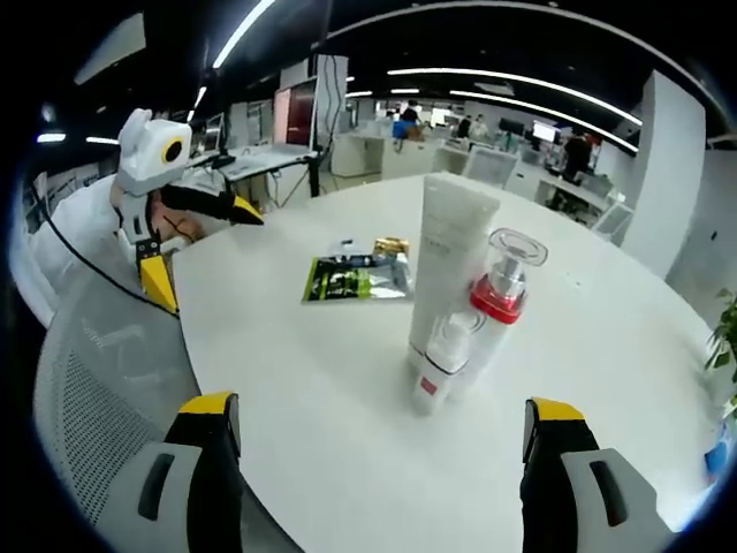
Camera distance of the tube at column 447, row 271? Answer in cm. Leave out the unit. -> 16.9
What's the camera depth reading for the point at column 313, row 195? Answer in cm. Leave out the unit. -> 85.2
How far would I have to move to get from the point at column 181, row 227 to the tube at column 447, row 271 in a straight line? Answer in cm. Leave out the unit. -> 167.1
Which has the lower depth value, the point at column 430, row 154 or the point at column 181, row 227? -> point at column 181, row 227
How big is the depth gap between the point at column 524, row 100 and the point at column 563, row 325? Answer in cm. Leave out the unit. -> 286.6
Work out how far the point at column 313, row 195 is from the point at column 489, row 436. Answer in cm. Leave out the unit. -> 90.7
